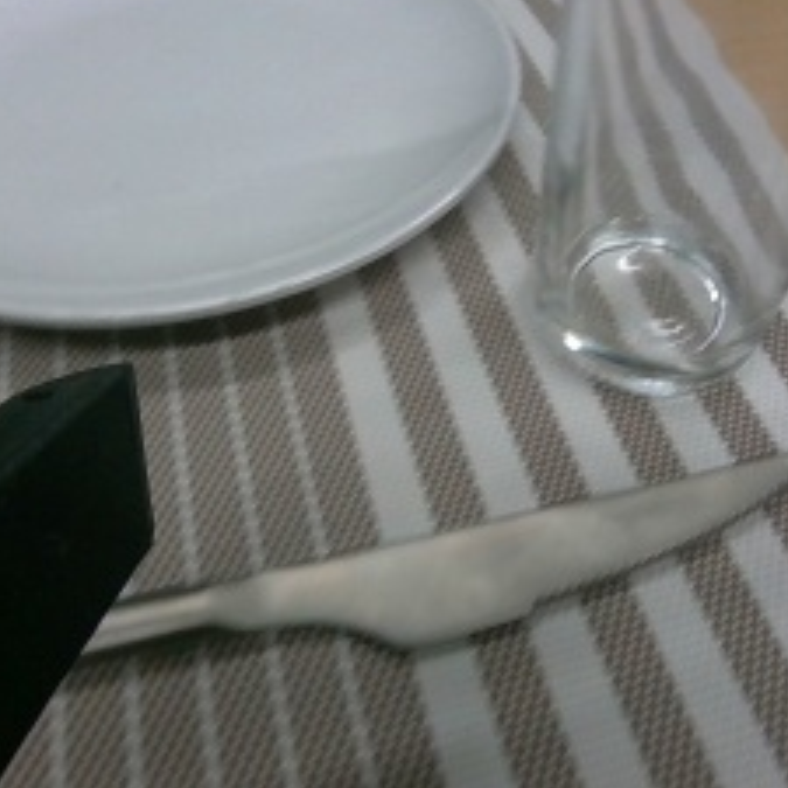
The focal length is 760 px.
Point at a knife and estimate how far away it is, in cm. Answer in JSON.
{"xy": [460, 572], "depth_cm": 14.8}
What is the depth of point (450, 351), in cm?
18.6
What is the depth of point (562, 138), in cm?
14.4
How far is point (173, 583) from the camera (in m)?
0.150
